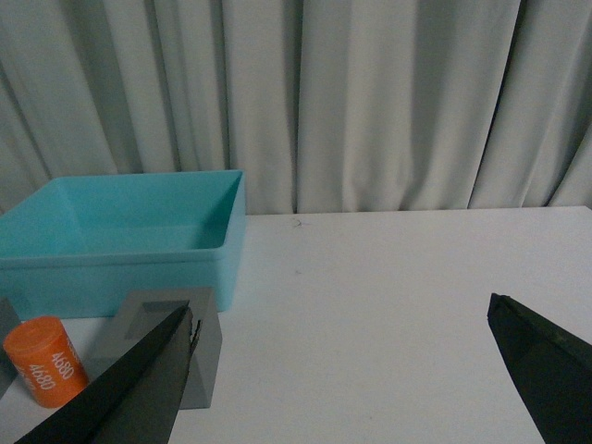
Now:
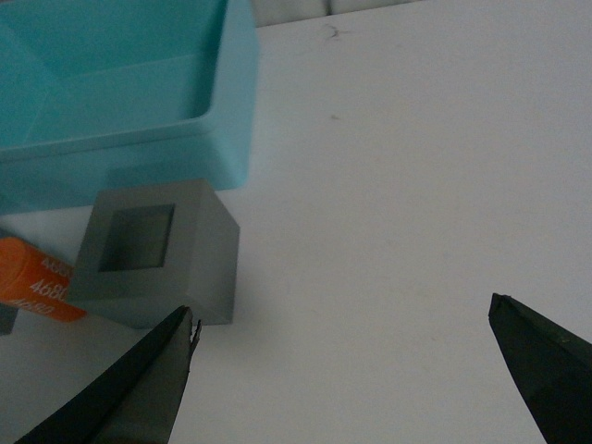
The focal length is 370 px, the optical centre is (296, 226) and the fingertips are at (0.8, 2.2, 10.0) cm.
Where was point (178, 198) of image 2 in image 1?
[193, 297]
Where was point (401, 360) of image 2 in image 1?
[346, 432]
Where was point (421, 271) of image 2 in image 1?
[359, 371]
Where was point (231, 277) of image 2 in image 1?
[214, 370]
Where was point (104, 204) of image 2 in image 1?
[135, 297]
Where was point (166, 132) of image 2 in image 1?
[189, 256]
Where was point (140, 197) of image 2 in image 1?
[163, 295]
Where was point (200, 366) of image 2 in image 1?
[178, 438]
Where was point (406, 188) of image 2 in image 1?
[347, 317]
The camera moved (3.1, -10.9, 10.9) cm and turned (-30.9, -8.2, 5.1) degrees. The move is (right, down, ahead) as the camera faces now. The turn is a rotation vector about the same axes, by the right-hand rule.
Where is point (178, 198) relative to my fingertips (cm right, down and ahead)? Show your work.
Same point in image 1: (193, 297)
Lens distortion: small
With the camera's turn undone = (193, 297) rotated by (30.9, 8.2, -5.1) degrees = (244, 99)
Disparity in y = 99 - 198 = -99 px
Pixels from centre = 99 - 226 = -127 px
Depth = (focal length * move down - pixels from centre * move ahead) / disparity = (370 * (-10.9) - (-127) * 10.9) / (-99) = (-4033 - (-1384.3)) / (-99) = -2648.7 / (-99) = 26.8 cm
Right of the camera = (x - centre x) * depth / focal length = (178 - 296) * 26.8 / 370 = -8.5 cm
Down from the camera = (y - centre y) * depth / focal length = (198 - 226) * 26.8 / 370 = -2.0 cm
Offset = (right, down, depth) - fingertips = (-8.5, -2.0, 26.8) - (0.8, 2.2, 10.0) = (-9.3, -4.2, 16.8) cm
Between the fingers? no
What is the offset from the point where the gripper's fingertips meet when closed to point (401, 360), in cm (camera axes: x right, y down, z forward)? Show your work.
Same point in image 1: (346, 432)
Lens distortion: small
With the camera's turn undone = (346, 432) rotated by (30.9, 8.2, -5.1) degrees = (401, 210)
Disparity in y = 210 - 360 = -150 px
Pixels from centre = 210 - 226 = -16 px
Depth = (focal length * move down - pixels from centre * move ahead) / disparity = (370 * (-10.9) - (-16) * 10.9) / (-150) = (-4033 - (-174.4)) / (-150) = -3858.6 / (-150) = 25.7 cm
Right of the camera = (x - centre x) * depth / focal length = (401 - 296) * 25.7 / 370 = 7.3 cm
Down from the camera = (y - centre y) * depth / focal length = (360 - 226) * 25.7 / 370 = 9.3 cm
Offset = (right, down, depth) - fingertips = (7.3, 9.3, 25.7) - (0.8, 2.2, 10.0) = (6.5, 7.1, 15.7) cm
Between the fingers? no
